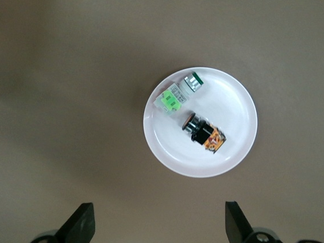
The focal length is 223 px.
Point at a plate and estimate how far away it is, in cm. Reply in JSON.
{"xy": [233, 152], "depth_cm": 37.9}
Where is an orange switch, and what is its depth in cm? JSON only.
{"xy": [205, 133], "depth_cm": 35.3}
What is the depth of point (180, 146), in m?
0.393
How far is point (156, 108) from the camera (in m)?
0.377
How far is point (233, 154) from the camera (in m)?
0.379
